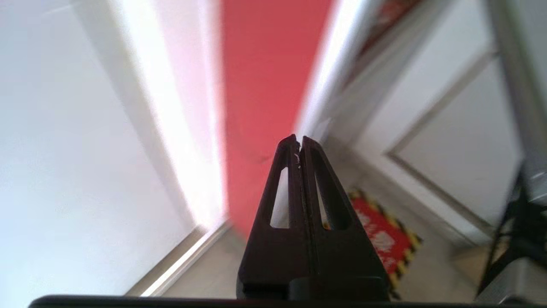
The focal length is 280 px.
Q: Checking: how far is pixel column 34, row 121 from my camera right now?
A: 12.2 inches
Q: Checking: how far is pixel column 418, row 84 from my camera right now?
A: 36.4 inches
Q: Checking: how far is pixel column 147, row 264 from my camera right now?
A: 30.8 inches
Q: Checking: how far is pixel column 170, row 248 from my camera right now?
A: 32.9 inches
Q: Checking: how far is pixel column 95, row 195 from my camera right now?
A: 17.8 inches
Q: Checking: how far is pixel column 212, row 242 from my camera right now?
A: 40.2 inches
